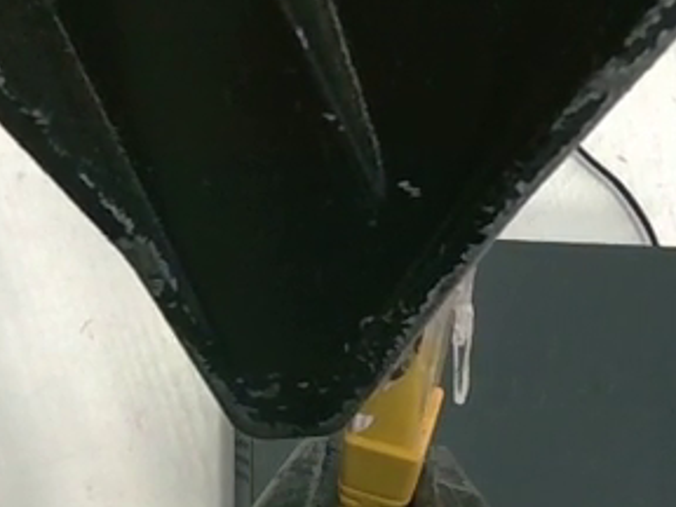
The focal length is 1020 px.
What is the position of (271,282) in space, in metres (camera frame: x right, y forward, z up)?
(-0.006, 0.092, -0.003)

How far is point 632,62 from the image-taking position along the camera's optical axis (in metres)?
0.069

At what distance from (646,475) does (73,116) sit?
0.308m

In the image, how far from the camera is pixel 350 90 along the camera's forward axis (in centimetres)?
7.8

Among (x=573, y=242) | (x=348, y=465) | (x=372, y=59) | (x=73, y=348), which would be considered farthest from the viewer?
(x=573, y=242)

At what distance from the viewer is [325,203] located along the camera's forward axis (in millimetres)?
86

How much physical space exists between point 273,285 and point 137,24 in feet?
0.090

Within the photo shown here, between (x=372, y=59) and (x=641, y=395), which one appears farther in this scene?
(x=641, y=395)

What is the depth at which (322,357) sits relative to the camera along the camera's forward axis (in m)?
0.098

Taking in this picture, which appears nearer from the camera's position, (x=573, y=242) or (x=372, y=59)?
(x=372, y=59)

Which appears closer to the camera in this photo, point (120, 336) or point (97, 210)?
point (97, 210)

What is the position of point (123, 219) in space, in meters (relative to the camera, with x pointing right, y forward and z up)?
(-0.018, 0.087, 0.003)

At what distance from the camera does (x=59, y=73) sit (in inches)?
3.03

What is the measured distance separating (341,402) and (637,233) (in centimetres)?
30.0

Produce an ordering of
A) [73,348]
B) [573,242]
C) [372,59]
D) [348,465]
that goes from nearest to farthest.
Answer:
[372,59]
[348,465]
[73,348]
[573,242]

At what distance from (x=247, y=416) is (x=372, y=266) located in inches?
1.00

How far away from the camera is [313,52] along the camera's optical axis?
7.6 cm

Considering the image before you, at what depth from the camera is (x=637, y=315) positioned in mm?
349

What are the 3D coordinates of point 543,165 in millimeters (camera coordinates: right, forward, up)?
(16, 79, 7)

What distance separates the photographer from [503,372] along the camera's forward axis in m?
0.332

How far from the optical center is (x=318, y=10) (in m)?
0.073

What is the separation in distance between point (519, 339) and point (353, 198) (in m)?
0.259
